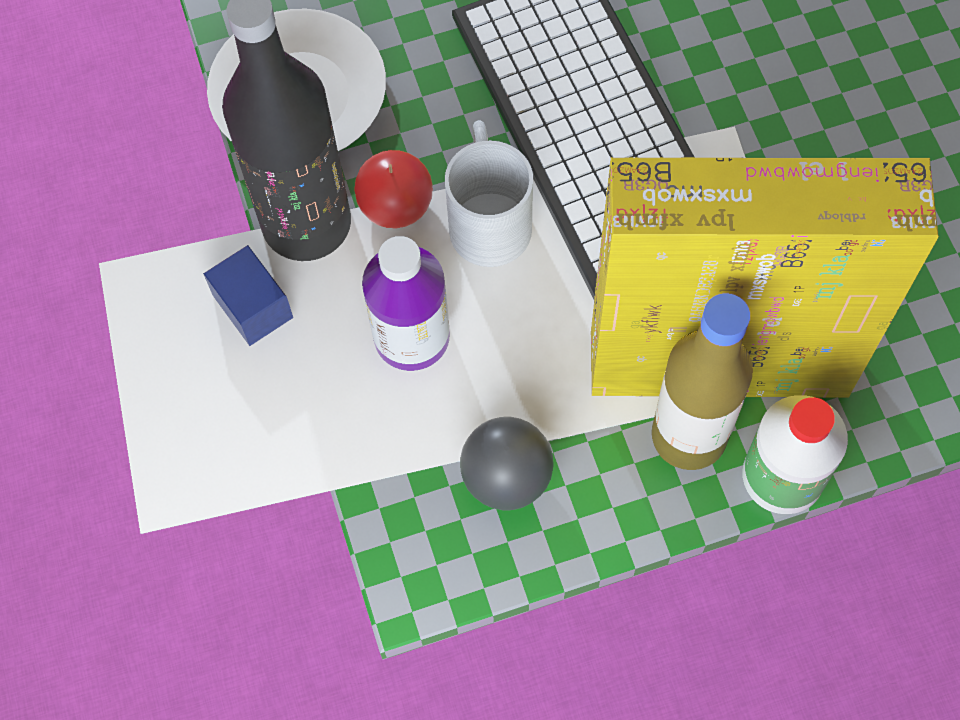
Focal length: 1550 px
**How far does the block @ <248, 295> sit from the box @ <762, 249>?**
43 cm.

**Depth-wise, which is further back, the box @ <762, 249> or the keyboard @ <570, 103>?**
The keyboard.

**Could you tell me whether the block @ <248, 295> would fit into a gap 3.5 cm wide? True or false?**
False.

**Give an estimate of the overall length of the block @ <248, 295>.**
7 cm.

